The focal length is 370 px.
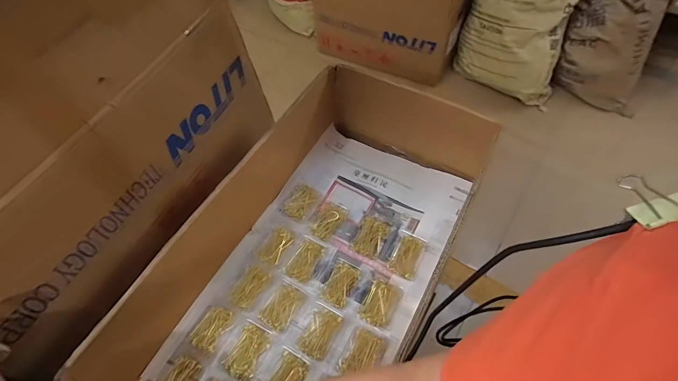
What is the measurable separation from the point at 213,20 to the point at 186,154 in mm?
224

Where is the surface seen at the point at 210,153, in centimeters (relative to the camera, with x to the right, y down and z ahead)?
(-23.3, -6.7, 67.4)

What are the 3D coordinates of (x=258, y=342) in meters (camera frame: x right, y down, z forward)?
(-0.126, 0.238, 0.579)

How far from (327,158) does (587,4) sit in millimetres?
1378

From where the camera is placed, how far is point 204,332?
0.58 metres

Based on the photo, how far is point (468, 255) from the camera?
120.1 cm

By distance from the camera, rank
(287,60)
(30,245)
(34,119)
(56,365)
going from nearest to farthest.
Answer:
(34,119) < (30,245) < (56,365) < (287,60)

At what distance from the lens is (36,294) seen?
0.47 metres

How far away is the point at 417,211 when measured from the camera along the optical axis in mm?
693

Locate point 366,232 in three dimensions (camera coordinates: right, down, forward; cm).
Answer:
(4.9, 7.5, 65.4)

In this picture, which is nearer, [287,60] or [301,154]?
[301,154]

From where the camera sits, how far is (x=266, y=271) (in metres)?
0.64

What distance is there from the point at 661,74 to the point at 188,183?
2285 mm

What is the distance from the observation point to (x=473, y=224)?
4.025ft

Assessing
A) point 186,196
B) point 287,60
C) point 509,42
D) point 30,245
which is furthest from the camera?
point 287,60

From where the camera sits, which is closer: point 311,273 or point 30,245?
point 30,245

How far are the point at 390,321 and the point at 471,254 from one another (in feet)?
2.30

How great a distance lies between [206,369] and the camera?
1.854ft

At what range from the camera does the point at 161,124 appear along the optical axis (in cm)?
55.7

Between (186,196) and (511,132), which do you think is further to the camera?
(511,132)

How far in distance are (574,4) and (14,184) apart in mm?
1776

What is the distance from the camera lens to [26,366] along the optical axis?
0.48 metres

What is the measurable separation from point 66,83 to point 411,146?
55.0 centimetres
